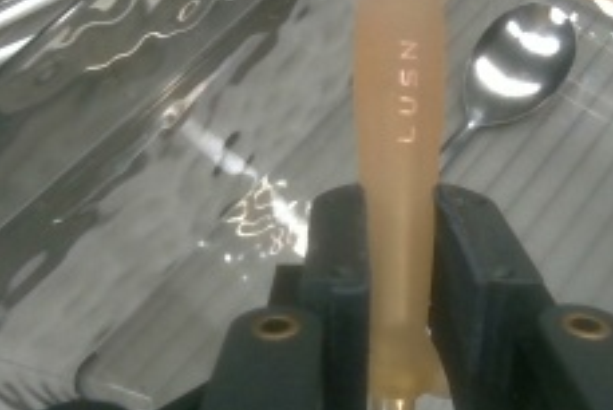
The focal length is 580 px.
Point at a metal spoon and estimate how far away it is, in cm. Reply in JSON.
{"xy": [515, 60], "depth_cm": 21.4}
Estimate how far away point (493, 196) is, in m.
0.214
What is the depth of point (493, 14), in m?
0.251
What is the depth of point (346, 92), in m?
0.237
